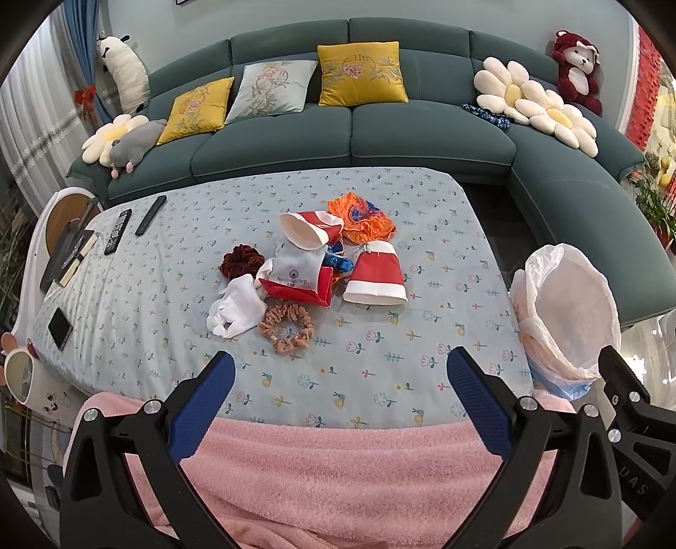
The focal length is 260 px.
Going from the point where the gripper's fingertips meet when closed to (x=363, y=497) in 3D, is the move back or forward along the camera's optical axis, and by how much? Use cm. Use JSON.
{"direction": "forward", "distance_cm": 4.3}

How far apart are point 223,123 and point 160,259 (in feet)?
3.235

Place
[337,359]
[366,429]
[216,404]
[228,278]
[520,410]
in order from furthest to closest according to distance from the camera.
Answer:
[228,278] → [337,359] → [366,429] → [216,404] → [520,410]

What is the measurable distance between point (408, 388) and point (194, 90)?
67.81 inches

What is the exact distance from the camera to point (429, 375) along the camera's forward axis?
29.6 cm

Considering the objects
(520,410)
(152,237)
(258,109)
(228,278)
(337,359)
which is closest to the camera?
(520,410)

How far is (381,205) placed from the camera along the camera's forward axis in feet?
1.640

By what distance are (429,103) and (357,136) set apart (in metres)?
0.504

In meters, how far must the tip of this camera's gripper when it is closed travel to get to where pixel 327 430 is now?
0.187

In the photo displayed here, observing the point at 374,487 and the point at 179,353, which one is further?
the point at 179,353

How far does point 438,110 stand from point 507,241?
66.5cm

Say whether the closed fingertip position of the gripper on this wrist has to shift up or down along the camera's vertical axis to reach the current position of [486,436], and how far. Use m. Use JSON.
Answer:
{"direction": "down", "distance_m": 0.022}

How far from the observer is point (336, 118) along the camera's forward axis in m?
0.959

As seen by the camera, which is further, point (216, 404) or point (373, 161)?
point (373, 161)

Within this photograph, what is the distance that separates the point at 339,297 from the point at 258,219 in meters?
0.253

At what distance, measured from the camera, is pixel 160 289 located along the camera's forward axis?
1.361 ft

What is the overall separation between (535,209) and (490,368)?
72.7 centimetres

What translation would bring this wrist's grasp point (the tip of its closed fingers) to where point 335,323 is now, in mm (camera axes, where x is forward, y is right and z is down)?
(223, -5, 32)

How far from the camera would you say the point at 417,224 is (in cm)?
45.9

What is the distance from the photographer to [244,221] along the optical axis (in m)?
0.507

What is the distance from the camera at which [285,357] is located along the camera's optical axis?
328 millimetres

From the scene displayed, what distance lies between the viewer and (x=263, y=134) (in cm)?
93.2

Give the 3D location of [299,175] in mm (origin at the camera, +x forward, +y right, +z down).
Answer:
(600, -96, -243)

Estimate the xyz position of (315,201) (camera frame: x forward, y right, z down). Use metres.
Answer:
(0.525, -0.048, -0.151)

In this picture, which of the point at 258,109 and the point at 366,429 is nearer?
the point at 366,429

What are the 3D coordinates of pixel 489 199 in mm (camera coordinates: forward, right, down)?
(1159, 783, -393)

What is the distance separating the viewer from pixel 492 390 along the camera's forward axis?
0.239ft
